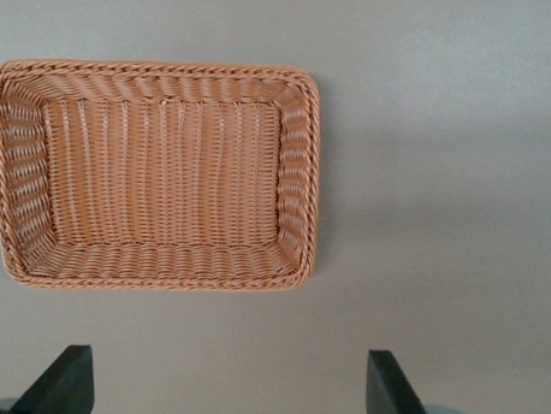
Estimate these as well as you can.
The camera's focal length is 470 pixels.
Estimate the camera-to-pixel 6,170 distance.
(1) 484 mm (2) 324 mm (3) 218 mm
1
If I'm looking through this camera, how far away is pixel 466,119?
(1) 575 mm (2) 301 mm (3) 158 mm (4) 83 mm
1
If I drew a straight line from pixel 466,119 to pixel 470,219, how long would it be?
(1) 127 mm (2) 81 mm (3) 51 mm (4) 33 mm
1
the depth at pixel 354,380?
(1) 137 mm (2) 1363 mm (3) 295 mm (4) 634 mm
4
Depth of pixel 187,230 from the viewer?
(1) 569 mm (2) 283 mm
1
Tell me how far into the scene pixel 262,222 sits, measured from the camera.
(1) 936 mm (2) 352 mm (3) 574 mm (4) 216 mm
3
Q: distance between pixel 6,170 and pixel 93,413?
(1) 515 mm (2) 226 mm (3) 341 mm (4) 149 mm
3
